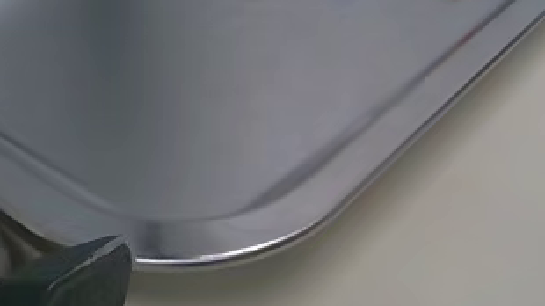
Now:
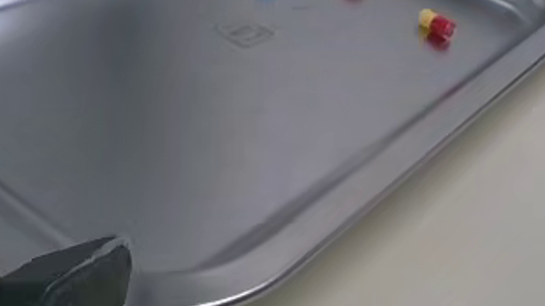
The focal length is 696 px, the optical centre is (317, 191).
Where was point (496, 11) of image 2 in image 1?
out of view
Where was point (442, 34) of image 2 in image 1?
out of view
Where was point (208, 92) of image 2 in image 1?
[221, 45]
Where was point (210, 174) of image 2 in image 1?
[232, 127]
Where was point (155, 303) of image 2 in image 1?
[195, 252]
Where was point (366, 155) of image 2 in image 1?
[391, 101]
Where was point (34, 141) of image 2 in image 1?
[46, 101]
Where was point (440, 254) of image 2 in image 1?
[477, 195]
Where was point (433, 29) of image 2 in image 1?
out of view
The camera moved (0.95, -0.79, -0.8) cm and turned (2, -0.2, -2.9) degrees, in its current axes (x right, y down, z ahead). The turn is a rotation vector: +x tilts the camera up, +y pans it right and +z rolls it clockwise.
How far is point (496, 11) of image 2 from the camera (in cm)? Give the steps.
Same point in image 1: out of view, so can't triangulate
Depth ≈ 34.0 cm
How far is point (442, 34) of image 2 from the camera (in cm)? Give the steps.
Same point in image 1: out of view, so can't triangulate
Depth ≈ 30.9 cm
